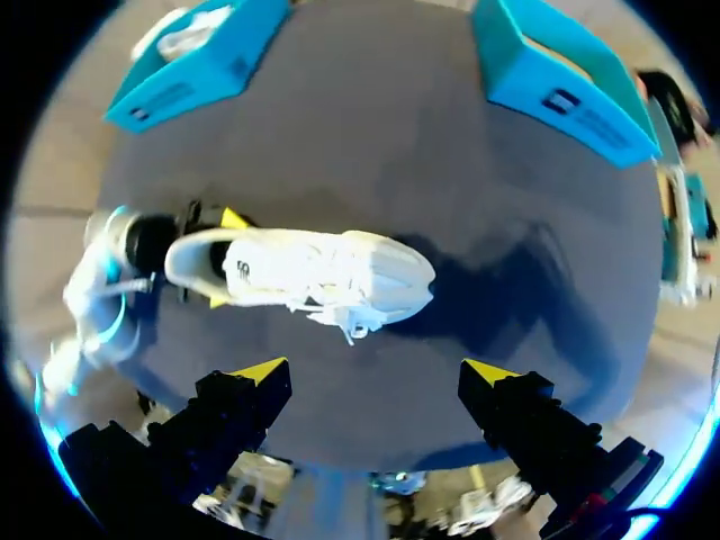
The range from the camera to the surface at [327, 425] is 311 millimetres.
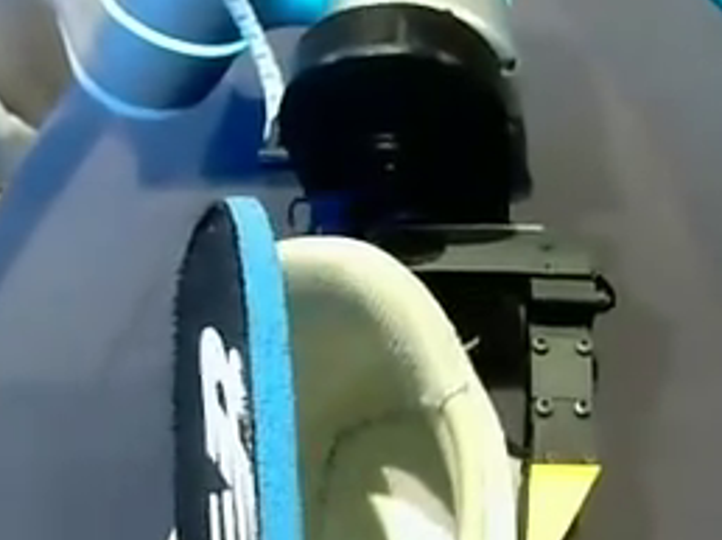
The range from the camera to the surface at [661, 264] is 247 millimetres.
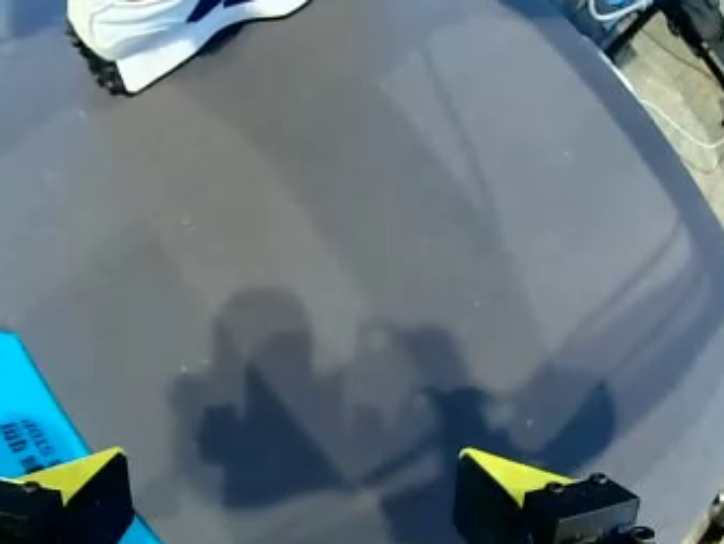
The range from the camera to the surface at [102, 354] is 298 millimetres.
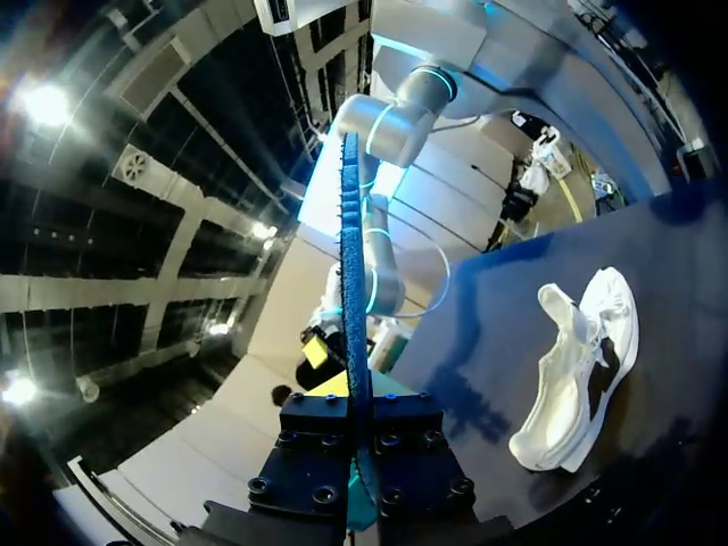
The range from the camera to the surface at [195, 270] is 3820 millimetres.
